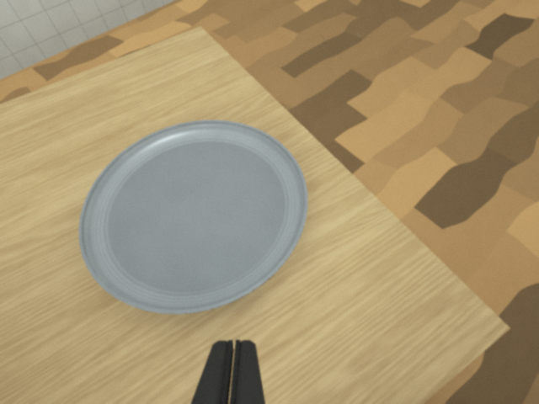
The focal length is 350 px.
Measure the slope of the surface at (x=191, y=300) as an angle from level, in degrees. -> ~19 degrees
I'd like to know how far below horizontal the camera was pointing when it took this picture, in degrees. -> ~56 degrees
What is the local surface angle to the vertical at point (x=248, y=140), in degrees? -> ~71 degrees
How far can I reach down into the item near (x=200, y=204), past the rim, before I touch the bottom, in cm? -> ~0.8cm
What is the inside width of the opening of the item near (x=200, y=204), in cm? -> ~14.0cm
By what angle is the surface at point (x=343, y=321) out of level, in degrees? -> ~0 degrees
